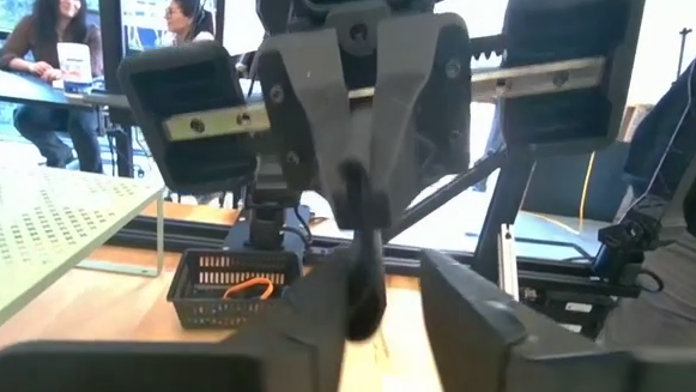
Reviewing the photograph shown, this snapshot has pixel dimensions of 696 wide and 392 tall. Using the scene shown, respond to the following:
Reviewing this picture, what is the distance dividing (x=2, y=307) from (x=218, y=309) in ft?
0.68

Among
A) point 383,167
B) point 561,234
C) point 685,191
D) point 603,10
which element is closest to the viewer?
point 383,167

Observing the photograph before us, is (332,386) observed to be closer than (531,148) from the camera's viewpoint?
Yes

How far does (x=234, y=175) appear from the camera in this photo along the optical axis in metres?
0.17

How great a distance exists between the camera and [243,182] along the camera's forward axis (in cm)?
17.8

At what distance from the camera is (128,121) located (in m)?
0.91

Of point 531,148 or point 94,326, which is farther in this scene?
point 94,326

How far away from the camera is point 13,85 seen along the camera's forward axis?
168.0cm

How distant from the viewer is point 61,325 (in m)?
0.43

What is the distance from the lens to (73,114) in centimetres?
180.2

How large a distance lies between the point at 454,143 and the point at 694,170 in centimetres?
65.1

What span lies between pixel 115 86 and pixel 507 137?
1.00 m

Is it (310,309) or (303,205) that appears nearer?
(310,309)

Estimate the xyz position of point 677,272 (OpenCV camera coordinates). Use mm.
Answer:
(547, 127, 636)

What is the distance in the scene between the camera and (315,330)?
6.2 cm

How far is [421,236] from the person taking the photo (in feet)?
2.36

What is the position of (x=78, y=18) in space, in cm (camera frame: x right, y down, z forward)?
(-124.9, -82.2, 178.2)

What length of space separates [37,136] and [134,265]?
1.87 metres

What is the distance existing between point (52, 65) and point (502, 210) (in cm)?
208.3

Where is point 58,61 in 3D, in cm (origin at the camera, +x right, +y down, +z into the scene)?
(-133.5, -61.8, 176.9)

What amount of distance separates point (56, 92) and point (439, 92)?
6.716 feet

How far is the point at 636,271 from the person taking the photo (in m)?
0.65

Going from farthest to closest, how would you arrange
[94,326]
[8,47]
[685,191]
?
[8,47] > [685,191] > [94,326]
